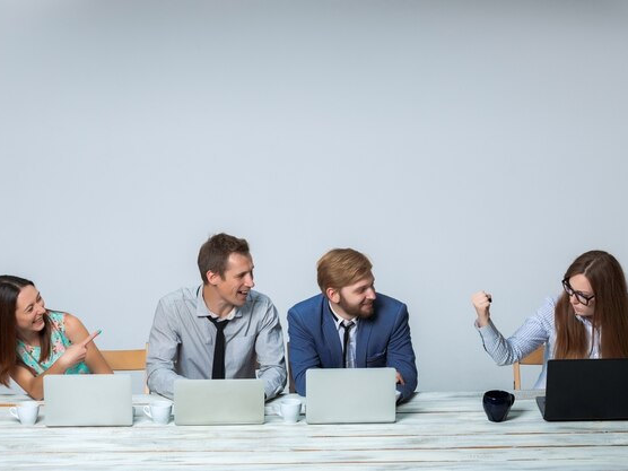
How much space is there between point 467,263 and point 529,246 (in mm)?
336

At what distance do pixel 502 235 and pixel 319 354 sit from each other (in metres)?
1.93

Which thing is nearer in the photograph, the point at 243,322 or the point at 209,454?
the point at 209,454

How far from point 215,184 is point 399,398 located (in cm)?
223

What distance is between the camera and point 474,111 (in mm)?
5024

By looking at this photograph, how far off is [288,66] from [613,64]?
1696 mm

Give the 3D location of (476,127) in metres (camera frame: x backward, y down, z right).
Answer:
(-5.02, -0.56, 0.84)

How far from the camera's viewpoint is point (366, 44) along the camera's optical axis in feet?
16.3

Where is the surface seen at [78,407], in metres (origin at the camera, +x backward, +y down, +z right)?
(-2.80, 0.49, -0.67)

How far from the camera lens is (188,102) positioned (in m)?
4.94

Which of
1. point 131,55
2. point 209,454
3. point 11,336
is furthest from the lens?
point 131,55

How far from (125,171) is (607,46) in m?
2.57

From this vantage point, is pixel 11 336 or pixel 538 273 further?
pixel 538 273

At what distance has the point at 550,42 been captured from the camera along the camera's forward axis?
16.5ft

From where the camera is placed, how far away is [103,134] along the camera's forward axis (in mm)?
4952

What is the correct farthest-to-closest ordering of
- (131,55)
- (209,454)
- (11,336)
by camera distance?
(131,55) > (11,336) > (209,454)

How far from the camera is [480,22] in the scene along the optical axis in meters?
5.02

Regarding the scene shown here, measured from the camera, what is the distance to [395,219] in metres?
5.04

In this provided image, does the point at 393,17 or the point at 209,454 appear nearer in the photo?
the point at 209,454

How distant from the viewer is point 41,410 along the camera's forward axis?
2982 millimetres

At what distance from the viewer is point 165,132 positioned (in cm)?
495

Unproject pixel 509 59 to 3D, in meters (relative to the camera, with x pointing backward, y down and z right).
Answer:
(-5.02, -0.91, 1.01)

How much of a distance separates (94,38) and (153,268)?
1193 millimetres
